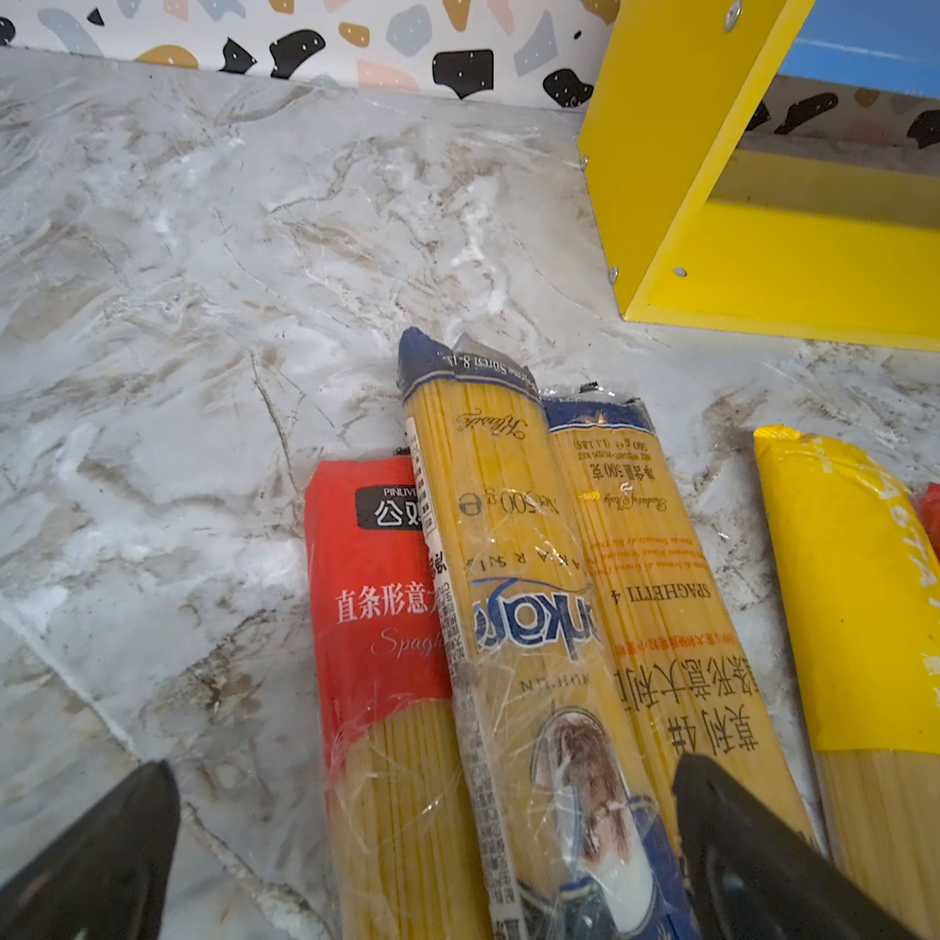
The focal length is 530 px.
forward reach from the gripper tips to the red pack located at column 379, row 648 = 9 cm.
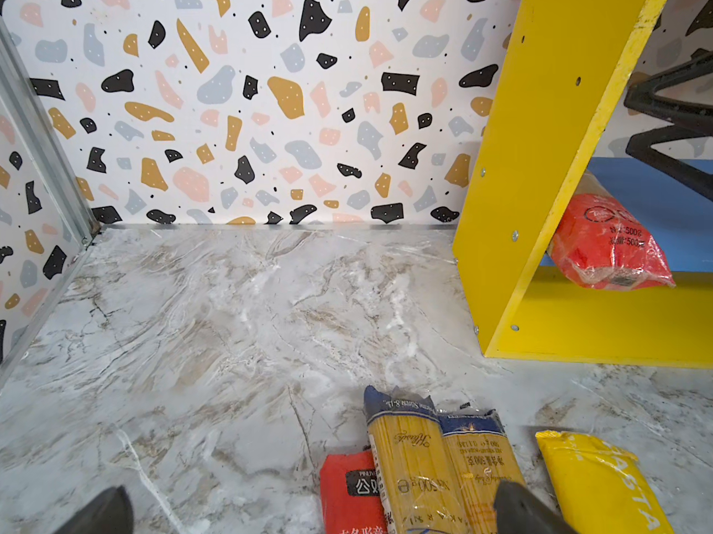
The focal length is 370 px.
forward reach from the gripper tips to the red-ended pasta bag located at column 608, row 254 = 21 cm.
